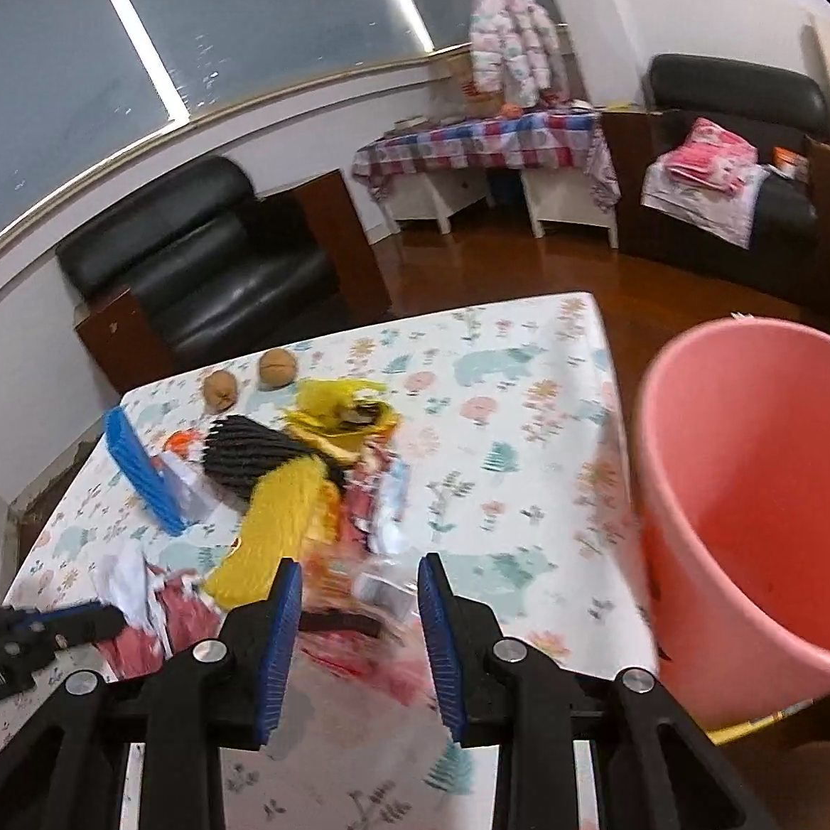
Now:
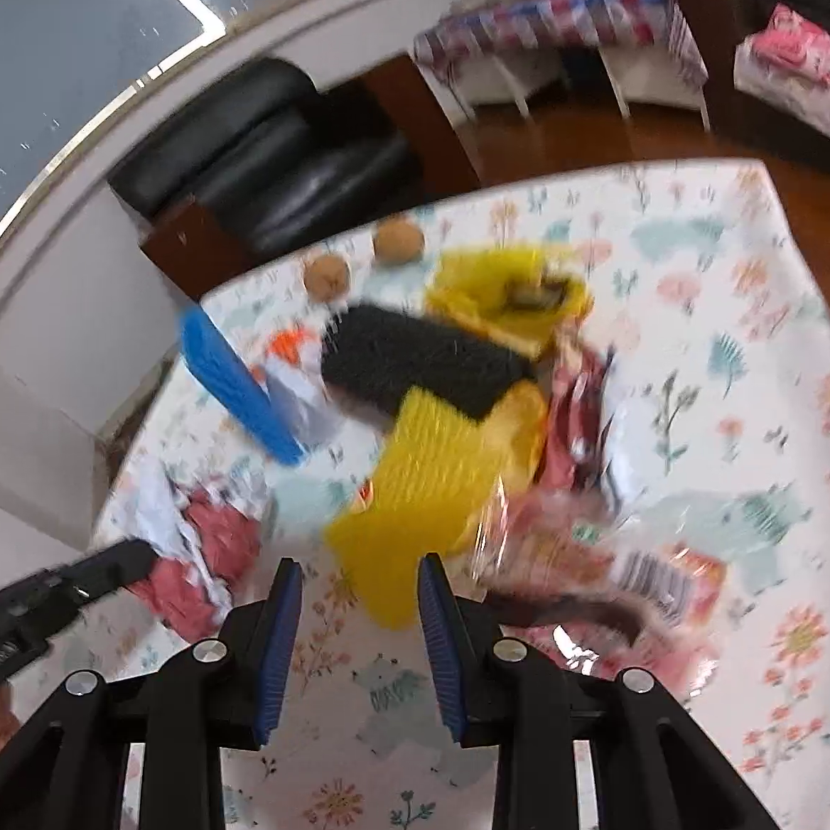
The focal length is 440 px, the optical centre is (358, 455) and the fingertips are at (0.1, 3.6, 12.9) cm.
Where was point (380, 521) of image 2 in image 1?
[235, 576]
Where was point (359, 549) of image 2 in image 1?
[223, 597]
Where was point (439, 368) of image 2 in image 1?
[276, 467]
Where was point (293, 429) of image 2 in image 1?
[180, 508]
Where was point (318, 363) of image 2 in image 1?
[201, 460]
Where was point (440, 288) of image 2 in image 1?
[295, 408]
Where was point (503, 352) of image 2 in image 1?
[322, 457]
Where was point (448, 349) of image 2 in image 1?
[287, 454]
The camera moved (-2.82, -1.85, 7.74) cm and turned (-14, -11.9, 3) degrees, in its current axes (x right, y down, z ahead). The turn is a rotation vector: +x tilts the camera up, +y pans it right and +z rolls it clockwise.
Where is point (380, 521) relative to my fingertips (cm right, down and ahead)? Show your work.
In image 1: (235, 576)
Lens distortion: too large to triangulate
Depth by eye ~ 16.0 cm
Right of the camera = (x - centre x) * depth / focal length = (380 - 358) * 16.0 / 440 = 0.8 cm
Down from the camera = (y - centre y) * depth / focal length = (521 - 455) * 16.0 / 440 = 2.4 cm
From the fingertips = (right, down, depth) - fingertips = (0.8, 2.4, 16.0) - (0.1, 3.6, 12.9) = (0.7, -1.2, 3.1) cm
Is that point where the fingertips would close? no
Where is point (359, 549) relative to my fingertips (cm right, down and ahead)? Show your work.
In image 1: (223, 597)
Lens distortion: too large to triangulate
Depth by eye ~ 16.4 cm
Right of the camera = (x - centre x) * depth / focal length = (359 - 358) * 16.4 / 440 = 0.0 cm
Down from the camera = (y - centre y) * depth / focal length = (549 - 455) * 16.4 / 440 = 3.5 cm
From the fingertips = (right, down, depth) - fingertips = (0.0, 3.5, 16.4) - (0.1, 3.6, 12.9) = (-0.1, -0.1, 3.5) cm
Is that point where the fingertips would close? no
